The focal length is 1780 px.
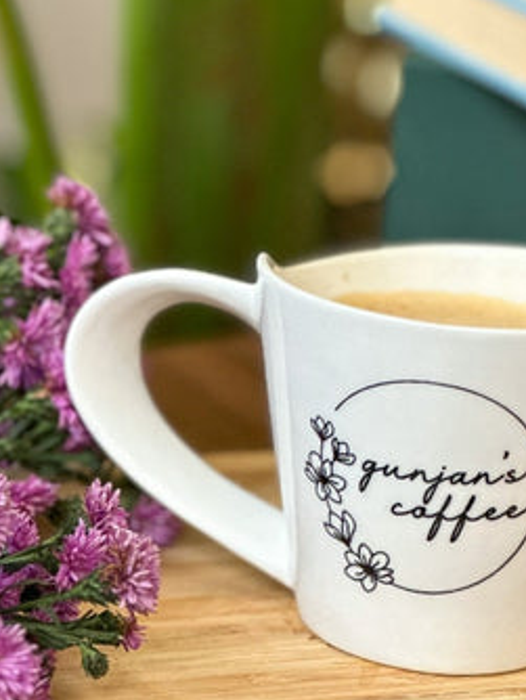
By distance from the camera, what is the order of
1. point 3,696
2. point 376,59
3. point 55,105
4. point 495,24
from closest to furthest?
1. point 3,696
2. point 495,24
3. point 376,59
4. point 55,105

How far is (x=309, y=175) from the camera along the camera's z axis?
43.2 inches

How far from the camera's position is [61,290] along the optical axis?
0.58 m

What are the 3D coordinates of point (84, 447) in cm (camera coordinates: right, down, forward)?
(-6, 3, 58)

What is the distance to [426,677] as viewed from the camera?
1.63 feet

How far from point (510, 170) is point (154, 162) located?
0.35 metres

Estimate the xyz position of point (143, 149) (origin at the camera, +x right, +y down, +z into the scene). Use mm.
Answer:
(-71, -119, 1056)

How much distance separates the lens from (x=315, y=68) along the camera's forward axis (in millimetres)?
1045

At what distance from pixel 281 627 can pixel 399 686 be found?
0.17 ft

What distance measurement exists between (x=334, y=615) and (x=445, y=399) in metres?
0.08

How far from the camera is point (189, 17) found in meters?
1.02

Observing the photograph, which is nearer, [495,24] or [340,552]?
[340,552]

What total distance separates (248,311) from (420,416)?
65 mm

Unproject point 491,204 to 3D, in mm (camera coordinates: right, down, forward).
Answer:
(99, -63, 767)

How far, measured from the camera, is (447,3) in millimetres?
749

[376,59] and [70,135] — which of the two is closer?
[376,59]

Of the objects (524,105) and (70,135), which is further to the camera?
(70,135)

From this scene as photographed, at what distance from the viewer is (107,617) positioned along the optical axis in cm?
47

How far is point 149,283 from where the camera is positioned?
0.51 metres

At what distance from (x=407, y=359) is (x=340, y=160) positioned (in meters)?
0.83

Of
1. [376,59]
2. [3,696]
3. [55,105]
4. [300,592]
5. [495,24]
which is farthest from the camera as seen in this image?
[55,105]

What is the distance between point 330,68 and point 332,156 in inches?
2.7
